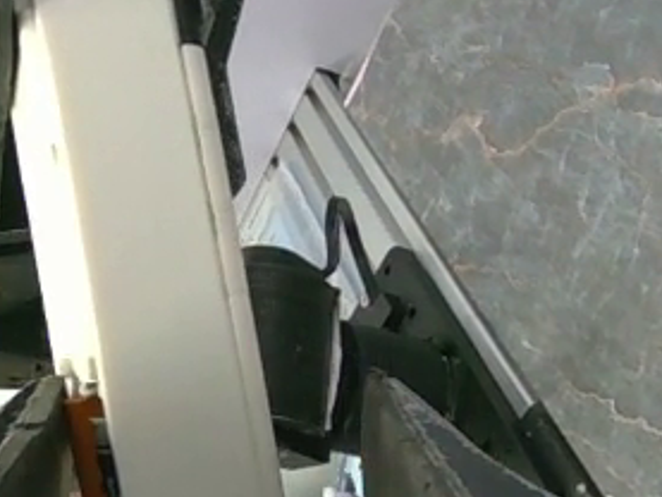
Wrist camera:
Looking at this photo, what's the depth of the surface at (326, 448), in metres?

0.46 metres

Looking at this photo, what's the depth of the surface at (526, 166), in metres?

0.51 metres

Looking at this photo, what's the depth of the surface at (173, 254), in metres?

0.13 metres

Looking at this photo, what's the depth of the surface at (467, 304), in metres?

0.53 metres

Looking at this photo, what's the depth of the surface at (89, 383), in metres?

0.13 metres

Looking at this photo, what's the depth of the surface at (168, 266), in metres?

0.13 metres

